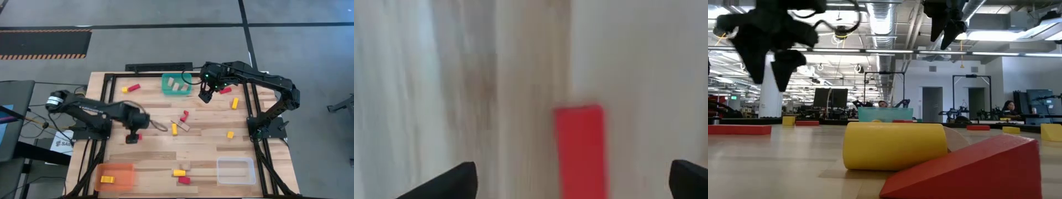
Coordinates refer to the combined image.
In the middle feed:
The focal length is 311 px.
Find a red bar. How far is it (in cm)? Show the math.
Location: (581, 174)
Edges: (559, 177), (608, 173)
Apparent size = sqrt((608 - 559)**2 + (177 - 173)**2) = 49 px
Real size ~ 3.0 cm
Distance = focal length * real size / apparent size = 311 * 3.0 / 49 = 19.0 cm
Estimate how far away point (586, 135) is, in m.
0.185
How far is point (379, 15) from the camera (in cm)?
17.4
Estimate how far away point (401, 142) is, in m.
0.193
